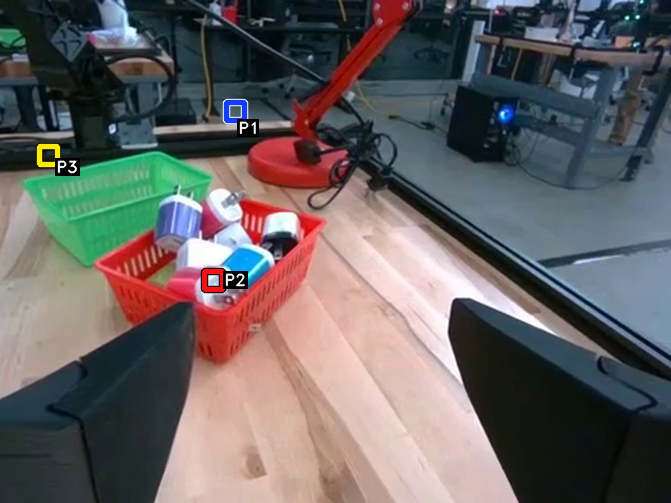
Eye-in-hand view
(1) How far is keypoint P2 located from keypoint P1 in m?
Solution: Approximately 3.94 metres.
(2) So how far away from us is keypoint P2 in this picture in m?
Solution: Approximately 0.28 metres.
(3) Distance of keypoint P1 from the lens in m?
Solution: Approximately 3.93 metres.
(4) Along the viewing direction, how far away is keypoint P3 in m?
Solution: Approximately 0.58 metres.
